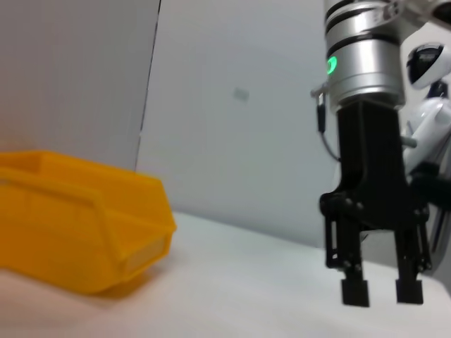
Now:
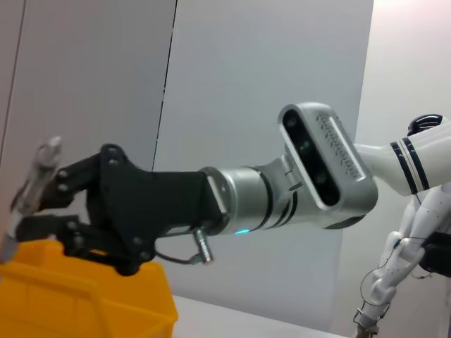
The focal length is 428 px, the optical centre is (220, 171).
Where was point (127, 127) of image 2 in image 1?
[123, 36]
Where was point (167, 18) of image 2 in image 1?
out of view
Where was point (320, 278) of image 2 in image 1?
[312, 199]
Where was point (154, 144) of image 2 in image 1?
[151, 58]
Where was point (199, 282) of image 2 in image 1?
[194, 199]
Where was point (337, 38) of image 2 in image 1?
out of view
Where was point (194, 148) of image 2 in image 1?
[192, 64]
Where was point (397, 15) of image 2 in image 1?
out of view
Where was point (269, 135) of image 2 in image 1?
[272, 53]
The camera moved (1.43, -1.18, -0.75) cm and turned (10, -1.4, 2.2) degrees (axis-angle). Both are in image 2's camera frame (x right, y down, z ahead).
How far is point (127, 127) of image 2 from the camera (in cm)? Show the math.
In image 1: (123, 36)
Lens distortion: small
Without the rotation = (123, 36) rotated by (-10, 1.4, -2.2) degrees = (134, 118)
Parallax in y = 118 - 127 = -9 px, too small to triangulate
Depth ≈ 78.2 cm
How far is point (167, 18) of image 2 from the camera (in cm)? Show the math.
In image 1: out of view, so can't triangulate
Depth ≈ 87.2 cm
